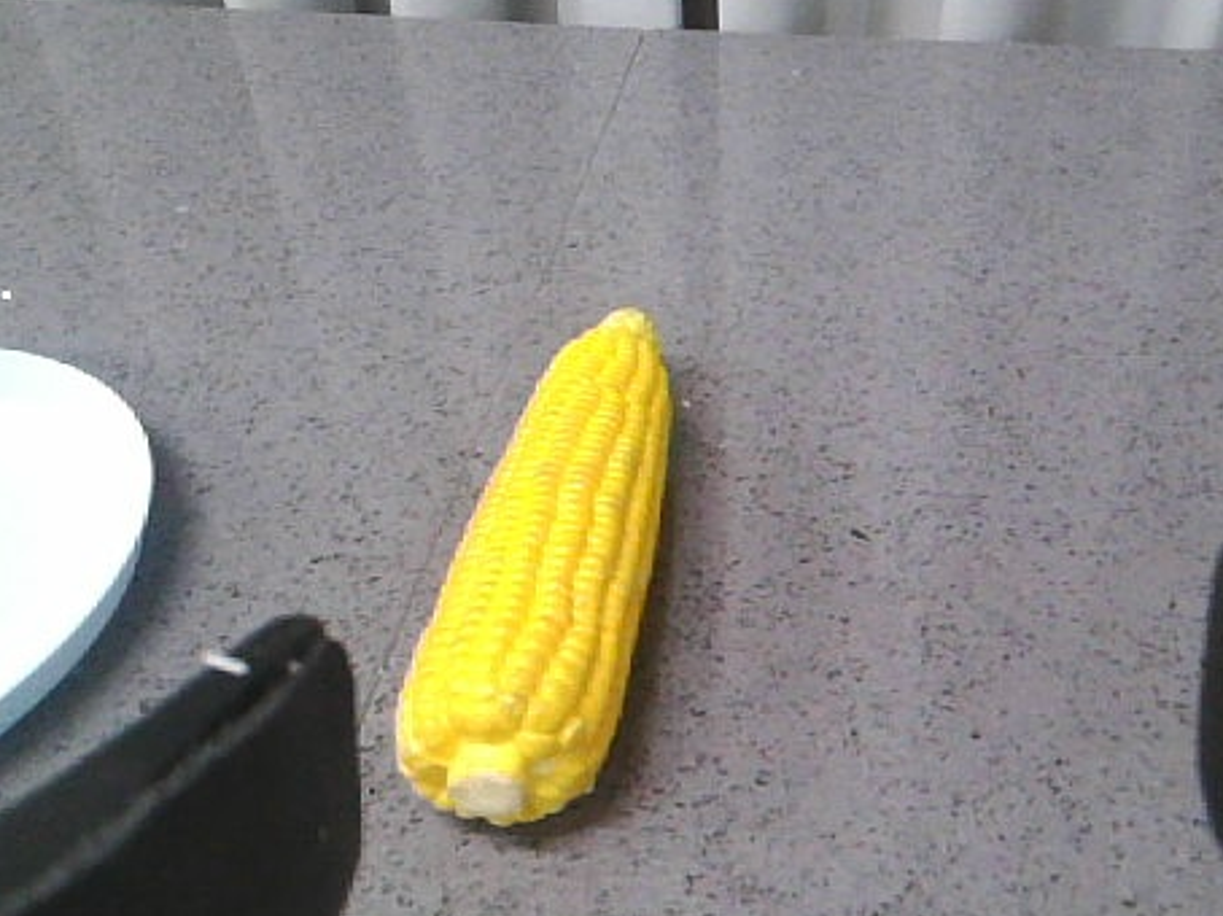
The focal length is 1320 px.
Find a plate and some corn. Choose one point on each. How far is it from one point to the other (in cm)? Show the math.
Plate: pixel (30, 470), depth ≈ 40.3 cm
Corn: pixel (515, 685), depth ≈ 28.9 cm
Offset across the image ≈ 17.1 cm
Depth offset = 40.3 − 28.9 = 11.4 cm
Total distance = √(offset across the image² + depth offset²) = √(17.1² + 11.4²) = 20.6 cm
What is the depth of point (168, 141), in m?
0.587
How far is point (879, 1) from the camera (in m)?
0.693
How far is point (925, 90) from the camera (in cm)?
63.3
